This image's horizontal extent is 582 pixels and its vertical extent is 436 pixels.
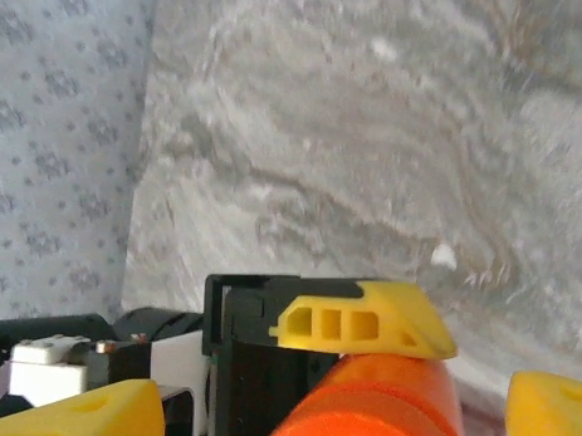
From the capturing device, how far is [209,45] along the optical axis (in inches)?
24.00

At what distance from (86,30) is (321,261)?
0.527m

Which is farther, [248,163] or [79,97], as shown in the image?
[79,97]

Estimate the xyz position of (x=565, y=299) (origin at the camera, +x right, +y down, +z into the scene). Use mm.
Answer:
(170, 51, 291)

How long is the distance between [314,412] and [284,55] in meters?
0.445

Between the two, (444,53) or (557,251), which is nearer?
(557,251)

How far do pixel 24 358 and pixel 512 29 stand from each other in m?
0.334

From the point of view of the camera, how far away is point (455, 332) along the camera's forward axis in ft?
1.135

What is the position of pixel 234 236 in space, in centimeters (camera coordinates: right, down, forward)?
(-6.2, 2.1, 55.2)

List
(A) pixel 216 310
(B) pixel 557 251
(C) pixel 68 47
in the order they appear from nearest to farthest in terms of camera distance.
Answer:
(A) pixel 216 310 < (B) pixel 557 251 < (C) pixel 68 47

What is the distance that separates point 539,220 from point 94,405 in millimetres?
295

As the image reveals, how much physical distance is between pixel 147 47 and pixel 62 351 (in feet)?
2.345

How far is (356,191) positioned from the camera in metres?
0.421

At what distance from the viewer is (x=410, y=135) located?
1.253 ft

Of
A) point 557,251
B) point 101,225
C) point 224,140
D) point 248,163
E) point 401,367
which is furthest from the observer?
point 101,225

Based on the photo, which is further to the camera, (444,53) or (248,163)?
(248,163)

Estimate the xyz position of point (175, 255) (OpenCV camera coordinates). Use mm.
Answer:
(-148, 49, 647)

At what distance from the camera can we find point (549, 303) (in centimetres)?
29.8

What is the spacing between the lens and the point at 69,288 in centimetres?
77.7

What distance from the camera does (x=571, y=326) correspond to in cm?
28.8

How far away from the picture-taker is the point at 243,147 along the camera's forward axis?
54.7 cm

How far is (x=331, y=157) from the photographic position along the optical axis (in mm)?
446

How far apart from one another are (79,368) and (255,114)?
1.330ft
